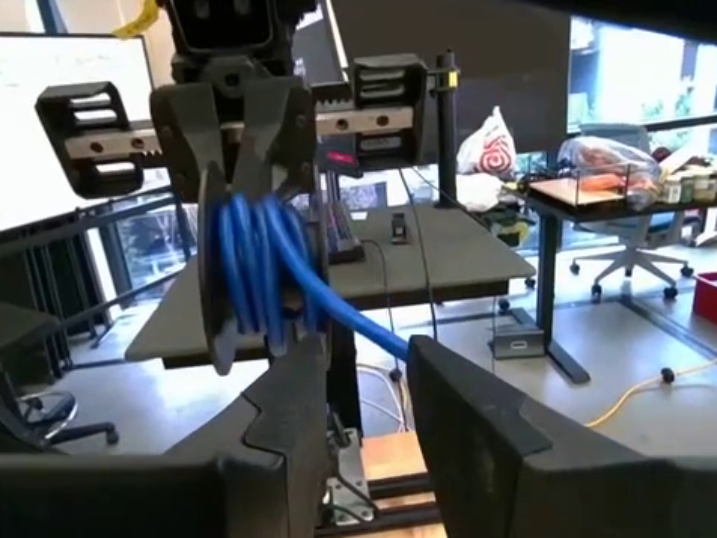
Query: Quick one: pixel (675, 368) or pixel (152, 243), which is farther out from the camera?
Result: pixel (152, 243)
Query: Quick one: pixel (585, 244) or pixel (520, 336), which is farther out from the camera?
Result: pixel (585, 244)
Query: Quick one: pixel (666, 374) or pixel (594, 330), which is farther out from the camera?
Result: pixel (594, 330)
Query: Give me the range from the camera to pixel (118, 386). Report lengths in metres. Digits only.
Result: 2.55
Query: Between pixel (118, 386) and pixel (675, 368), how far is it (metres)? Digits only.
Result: 2.80
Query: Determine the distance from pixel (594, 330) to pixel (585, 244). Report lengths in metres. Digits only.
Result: 1.11
